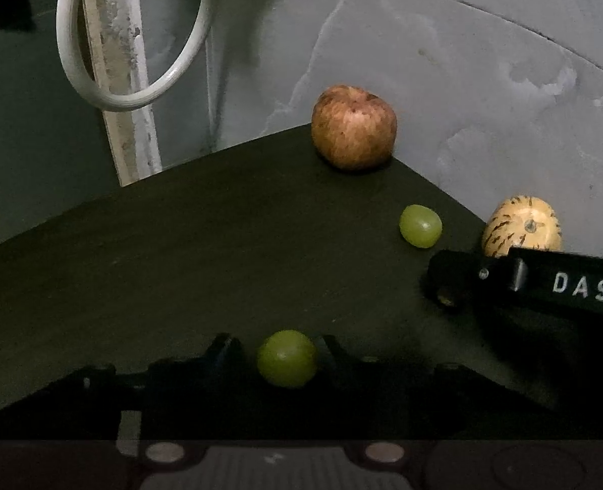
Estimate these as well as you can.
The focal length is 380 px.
### Depth to point column 491, row 115, please. I need it in m.
Close to 0.225 m.

### Depth to point column 190, row 173, please. I need it in m.
Close to 0.267 m.

### Depth to point column 39, row 58, please. I need it in m.
Close to 0.588 m.

